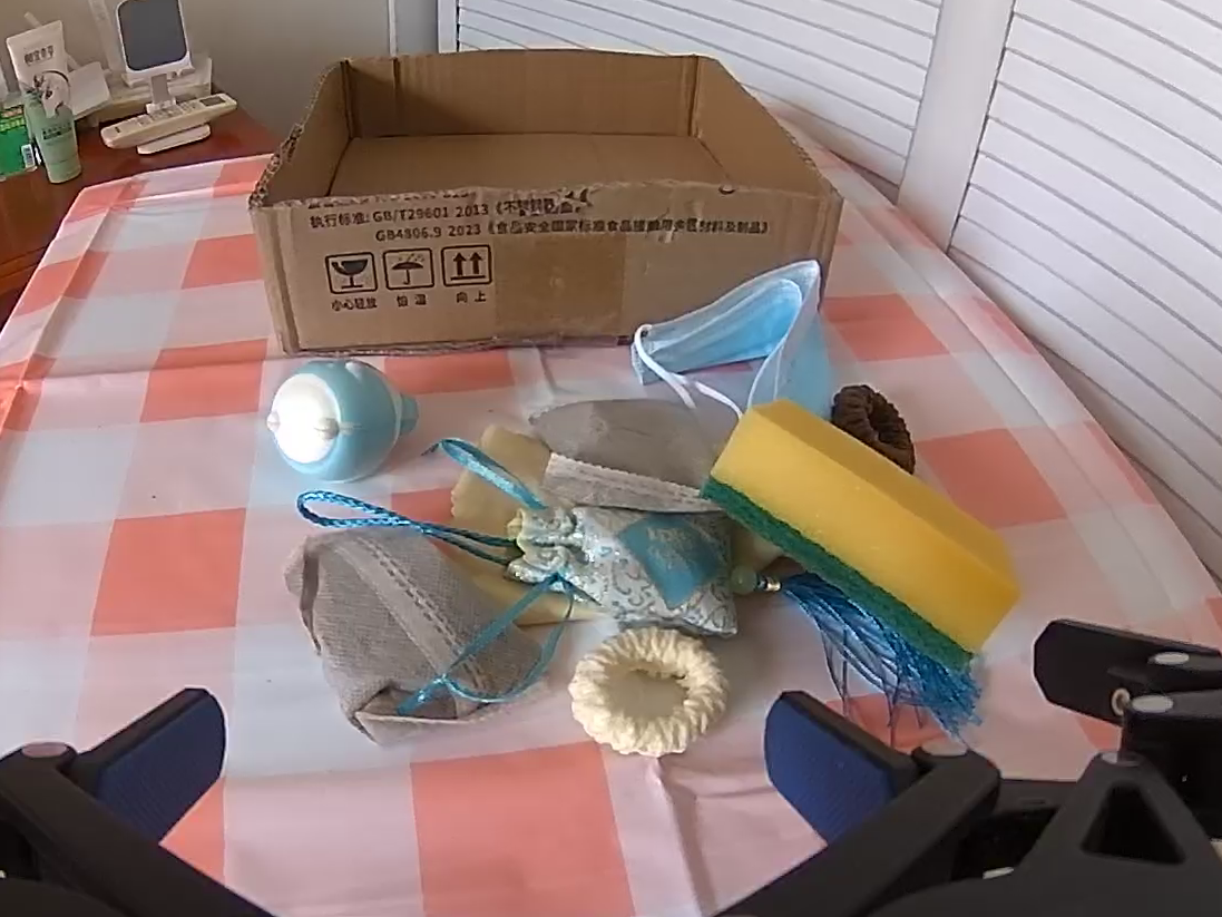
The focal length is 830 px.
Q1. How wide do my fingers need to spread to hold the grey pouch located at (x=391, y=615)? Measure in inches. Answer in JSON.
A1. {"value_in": 2.0}

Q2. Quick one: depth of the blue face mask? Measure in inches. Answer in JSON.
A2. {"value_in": 13.1}

